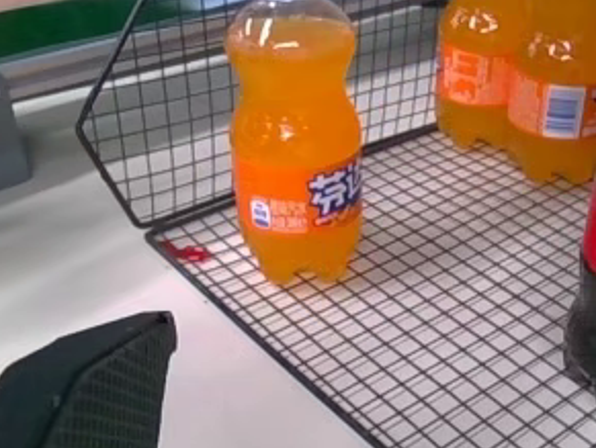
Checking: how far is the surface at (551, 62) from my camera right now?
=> 44.5 centimetres
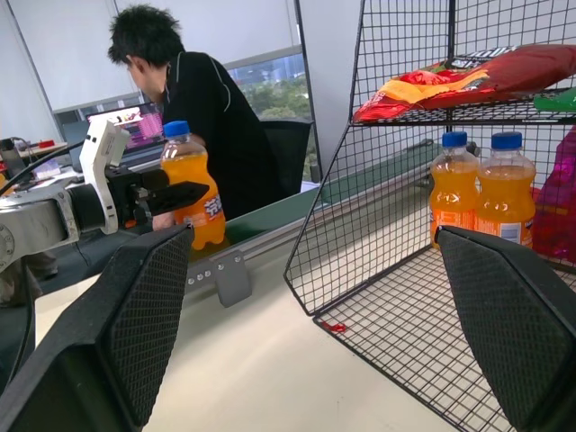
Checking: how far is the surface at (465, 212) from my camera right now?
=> 43.1 centimetres
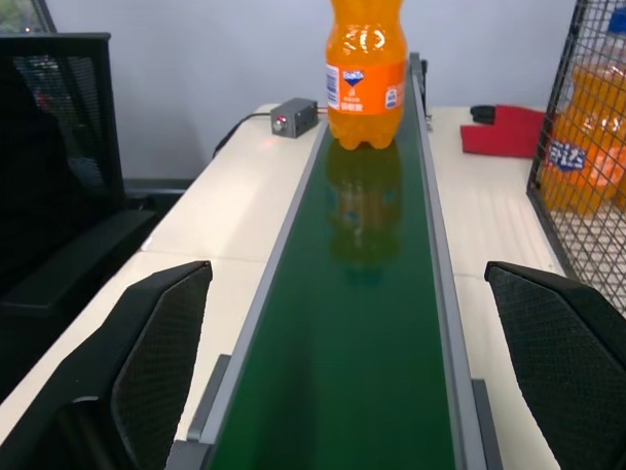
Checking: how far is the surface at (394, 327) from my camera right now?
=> 17.7 centimetres
